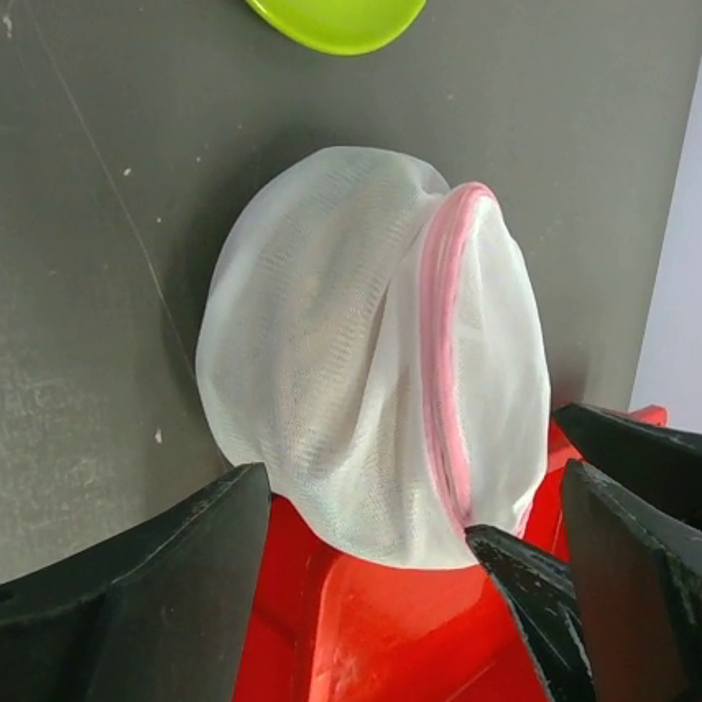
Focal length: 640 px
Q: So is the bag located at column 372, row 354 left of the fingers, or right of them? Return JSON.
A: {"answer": "left"}
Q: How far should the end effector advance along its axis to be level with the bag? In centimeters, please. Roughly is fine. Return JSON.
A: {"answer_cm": 8}
